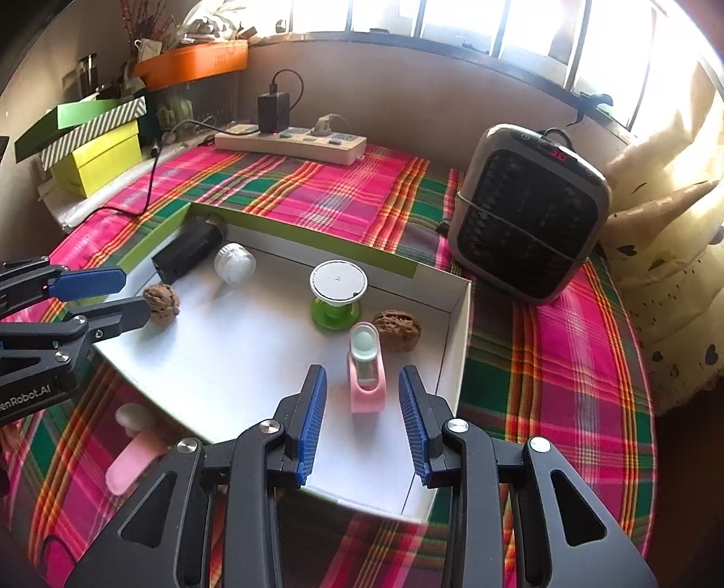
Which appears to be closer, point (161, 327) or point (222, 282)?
point (161, 327)

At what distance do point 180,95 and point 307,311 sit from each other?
56.8cm

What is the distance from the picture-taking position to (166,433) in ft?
0.362

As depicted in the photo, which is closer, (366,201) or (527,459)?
(527,459)

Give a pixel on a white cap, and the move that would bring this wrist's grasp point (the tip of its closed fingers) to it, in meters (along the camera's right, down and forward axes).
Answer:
[233, 263], offset (-0.088, -0.064, 0.047)

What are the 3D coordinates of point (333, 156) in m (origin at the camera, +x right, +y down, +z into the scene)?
(-0.037, -0.202, 0.346)

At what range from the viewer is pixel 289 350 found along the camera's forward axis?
16.6 centimetres

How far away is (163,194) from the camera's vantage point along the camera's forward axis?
276 millimetres

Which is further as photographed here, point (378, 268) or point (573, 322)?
point (573, 322)

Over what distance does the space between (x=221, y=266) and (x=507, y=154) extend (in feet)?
0.707

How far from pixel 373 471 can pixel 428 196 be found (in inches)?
12.09

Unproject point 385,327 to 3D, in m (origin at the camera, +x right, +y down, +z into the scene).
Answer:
(0.015, 0.014, 0.159)

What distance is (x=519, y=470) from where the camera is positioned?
0.199 ft

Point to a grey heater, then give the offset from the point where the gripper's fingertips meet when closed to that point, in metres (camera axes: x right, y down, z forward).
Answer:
(530, 217), offset (0.123, -0.099, 0.040)

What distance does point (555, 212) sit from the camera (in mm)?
154

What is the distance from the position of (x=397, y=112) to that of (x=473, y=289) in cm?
39.1

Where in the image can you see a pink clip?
(365,372)

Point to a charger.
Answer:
(273,113)

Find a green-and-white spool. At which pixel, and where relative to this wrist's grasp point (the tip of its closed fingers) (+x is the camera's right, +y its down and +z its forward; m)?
[337,294], offset (-0.014, -0.041, 0.028)

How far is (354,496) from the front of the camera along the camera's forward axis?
0.116 m

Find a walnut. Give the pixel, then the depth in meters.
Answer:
(162,302), 0.146 meters

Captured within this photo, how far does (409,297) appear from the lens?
0.660 ft

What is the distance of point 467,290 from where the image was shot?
0.171 m
